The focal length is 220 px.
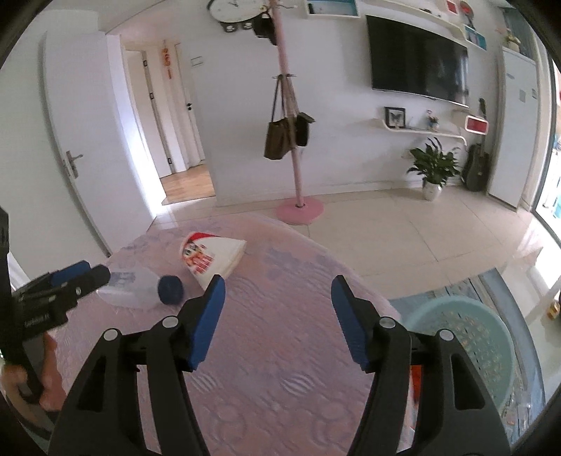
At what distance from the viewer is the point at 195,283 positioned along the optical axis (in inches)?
10.99

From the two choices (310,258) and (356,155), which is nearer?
(310,258)

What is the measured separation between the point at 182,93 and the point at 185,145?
0.81 meters

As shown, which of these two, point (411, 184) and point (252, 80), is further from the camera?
point (411, 184)

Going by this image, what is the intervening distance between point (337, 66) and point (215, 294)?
165.1 centimetres

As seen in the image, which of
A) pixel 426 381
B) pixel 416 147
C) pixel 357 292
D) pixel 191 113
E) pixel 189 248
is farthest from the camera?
pixel 191 113

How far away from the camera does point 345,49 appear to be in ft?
3.55

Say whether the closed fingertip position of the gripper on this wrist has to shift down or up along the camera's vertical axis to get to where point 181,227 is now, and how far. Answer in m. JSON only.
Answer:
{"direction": "up", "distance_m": 0.038}

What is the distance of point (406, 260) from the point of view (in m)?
1.15

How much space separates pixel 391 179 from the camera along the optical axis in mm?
1712

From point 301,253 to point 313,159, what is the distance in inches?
57.79

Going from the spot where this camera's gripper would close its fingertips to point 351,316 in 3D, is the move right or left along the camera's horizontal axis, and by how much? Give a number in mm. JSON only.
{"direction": "right", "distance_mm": 29}

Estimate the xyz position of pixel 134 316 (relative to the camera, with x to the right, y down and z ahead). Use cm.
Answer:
(-21.0, 12.7, 24.1)

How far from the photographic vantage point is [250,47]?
42.35 inches

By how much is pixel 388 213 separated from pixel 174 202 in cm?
211.8

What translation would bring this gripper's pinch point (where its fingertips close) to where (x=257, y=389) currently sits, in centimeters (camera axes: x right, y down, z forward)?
(-2.2, 11.8, 3.6)

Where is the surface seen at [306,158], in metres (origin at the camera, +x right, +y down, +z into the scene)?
(0.210, -0.548, 1.623)

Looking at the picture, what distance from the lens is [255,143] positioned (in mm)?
1529

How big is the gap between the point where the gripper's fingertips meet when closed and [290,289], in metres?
0.13

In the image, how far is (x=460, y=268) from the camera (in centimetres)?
99.5

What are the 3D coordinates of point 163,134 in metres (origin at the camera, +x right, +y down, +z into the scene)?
(-1.683, -1.356, 2.571)

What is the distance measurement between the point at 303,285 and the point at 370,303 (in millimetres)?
173

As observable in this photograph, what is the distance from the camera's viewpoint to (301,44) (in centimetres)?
107.6

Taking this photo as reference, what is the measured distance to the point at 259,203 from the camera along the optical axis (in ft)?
6.00

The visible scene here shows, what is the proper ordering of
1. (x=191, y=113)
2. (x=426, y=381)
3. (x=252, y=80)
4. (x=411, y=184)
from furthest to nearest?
(x=191, y=113) → (x=411, y=184) → (x=252, y=80) → (x=426, y=381)

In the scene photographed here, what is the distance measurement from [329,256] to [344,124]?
148.2 centimetres

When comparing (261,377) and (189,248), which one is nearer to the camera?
(261,377)
